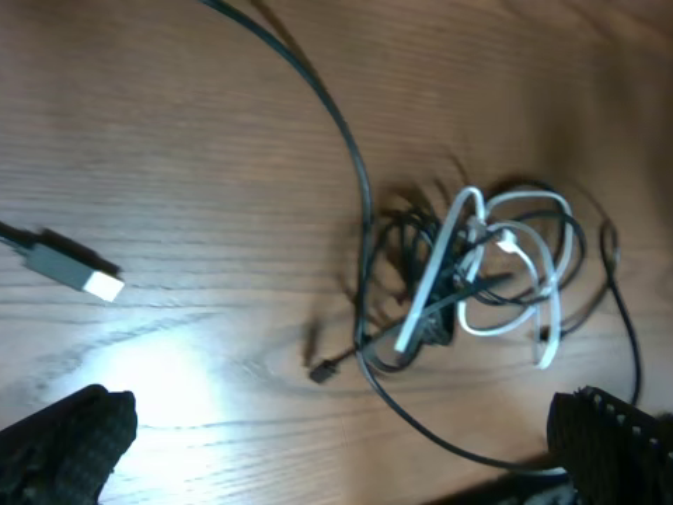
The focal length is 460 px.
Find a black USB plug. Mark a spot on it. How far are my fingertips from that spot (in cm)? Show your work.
Where the fingertips would meet: at (339, 414), depth: about 9.5 cm
Black USB plug: at (62, 258), depth: about 20.3 cm
Ahead = object depth - fingertip depth = 20.3 - 9.5 = 10.8 cm
Right of the fingertips: about -12.6 cm
Down from the fingertips: about -3.1 cm
Straight-line distance = sqrt(ahead^2 + right^2 + down^2) = sqrt(10.8^2 + (-12.6)^2 + (-3.1)^2) = 16.9 cm
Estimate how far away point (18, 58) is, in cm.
18.0
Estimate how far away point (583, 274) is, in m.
0.40
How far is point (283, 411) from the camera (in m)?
0.29
